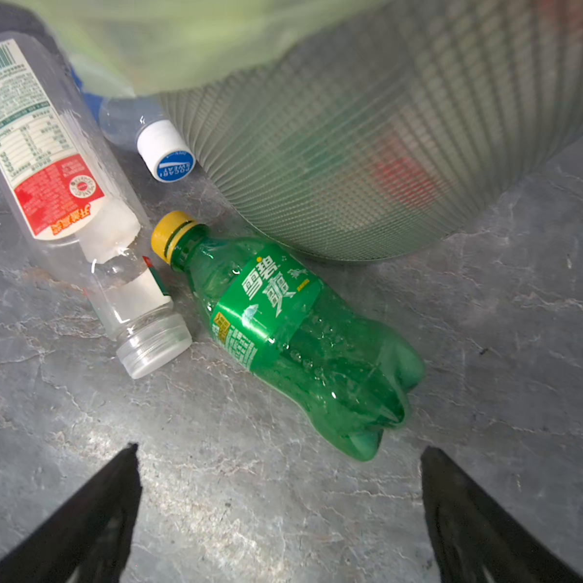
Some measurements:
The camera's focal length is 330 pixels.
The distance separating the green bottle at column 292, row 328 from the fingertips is 6.8 centimeters.
